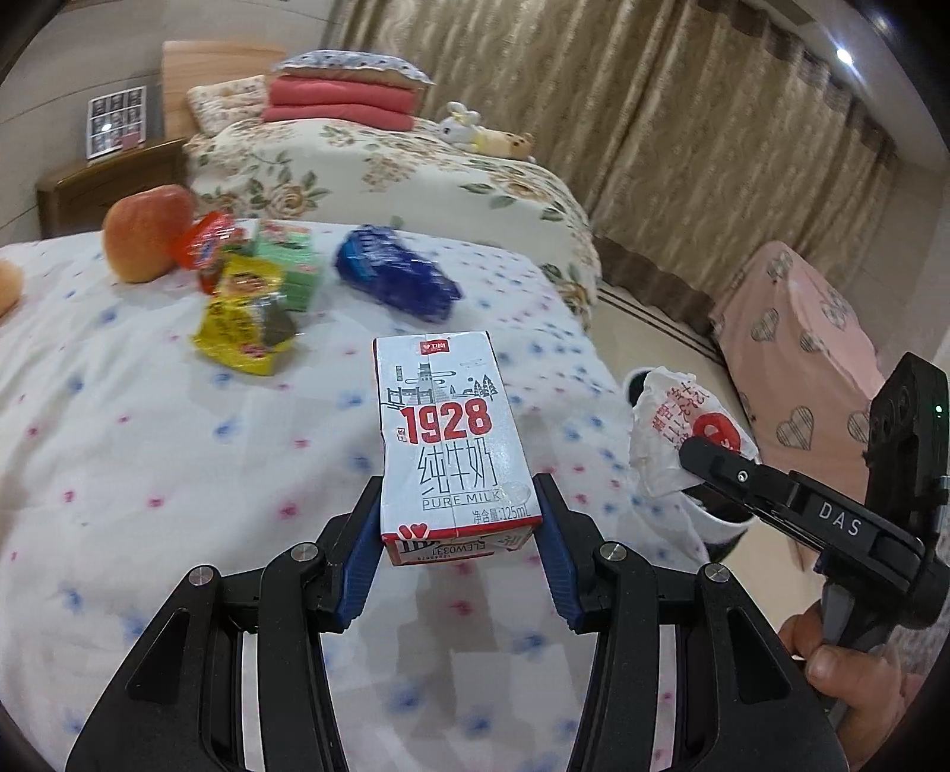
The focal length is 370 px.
To reach the blue wrapper located at column 374, row 261 starting at the red plastic wrapper located at column 199, row 250, which would be the wrong way to move in the image, left or right?
Left
Which way does the blue wrapper located at column 374, row 261 slide in the picture if it's pulled away from the red plastic wrapper located at column 199, row 250, left or right?
Right
